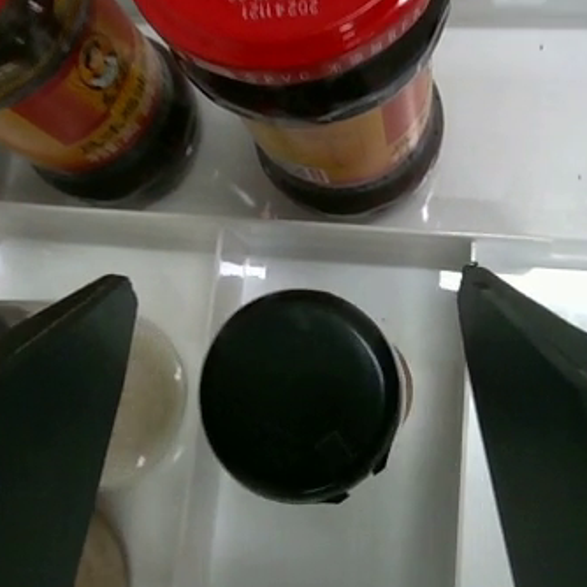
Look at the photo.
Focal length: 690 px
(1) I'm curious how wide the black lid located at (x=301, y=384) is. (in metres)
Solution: about 0.040 m
